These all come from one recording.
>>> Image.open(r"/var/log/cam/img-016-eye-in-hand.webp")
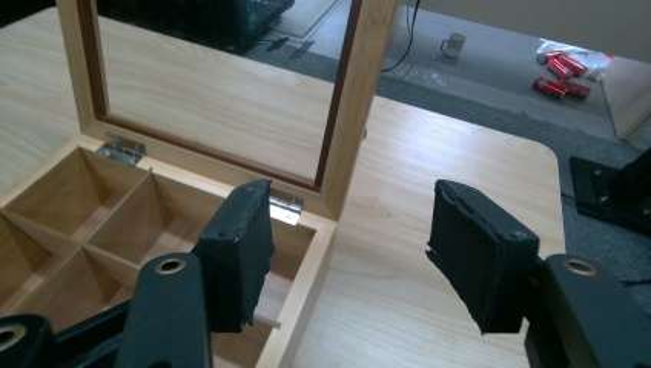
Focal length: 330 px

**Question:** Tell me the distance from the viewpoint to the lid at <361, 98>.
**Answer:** 197mm

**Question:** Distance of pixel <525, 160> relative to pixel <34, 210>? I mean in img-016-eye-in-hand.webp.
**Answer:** 484mm

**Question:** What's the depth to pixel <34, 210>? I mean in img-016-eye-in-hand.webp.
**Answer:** 247mm

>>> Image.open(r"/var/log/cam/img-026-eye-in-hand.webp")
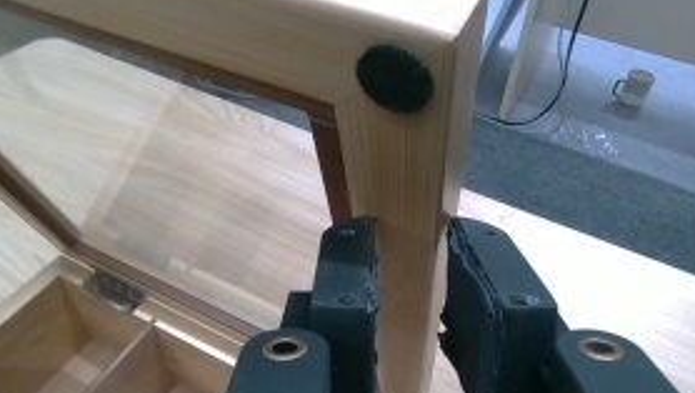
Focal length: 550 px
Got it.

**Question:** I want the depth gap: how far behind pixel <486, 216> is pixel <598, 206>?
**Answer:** 990mm

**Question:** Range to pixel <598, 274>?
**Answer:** 419mm

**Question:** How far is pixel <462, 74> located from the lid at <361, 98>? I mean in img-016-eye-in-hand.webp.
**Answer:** 1755mm

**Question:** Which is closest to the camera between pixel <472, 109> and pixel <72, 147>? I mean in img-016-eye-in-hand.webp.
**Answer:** Pixel <72, 147>

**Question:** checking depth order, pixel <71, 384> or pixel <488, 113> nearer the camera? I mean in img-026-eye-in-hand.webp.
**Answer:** Pixel <71, 384>

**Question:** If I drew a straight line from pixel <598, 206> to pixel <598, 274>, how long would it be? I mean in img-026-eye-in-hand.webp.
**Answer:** 1143mm

